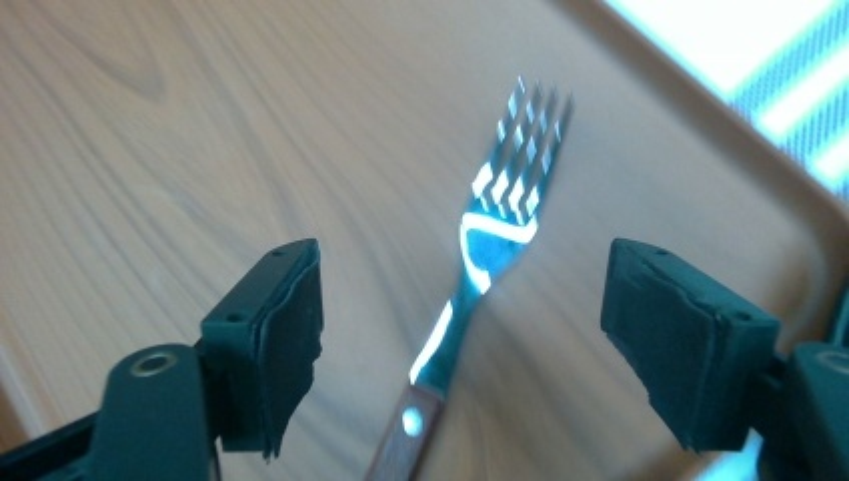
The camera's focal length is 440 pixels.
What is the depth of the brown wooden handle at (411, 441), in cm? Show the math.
Real span ≈ 1.4 cm
Edges: (387, 431), (426, 448)
Apparent span = √((426 − 387)² + (448 − 431)²) = 43 px
Distance from the camera = focal length × real span ÷ apparent span = 440 × 1.4 ÷ 43 = 14.3 cm
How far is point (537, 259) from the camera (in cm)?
15.3
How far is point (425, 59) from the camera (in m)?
0.174
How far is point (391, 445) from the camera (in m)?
0.146
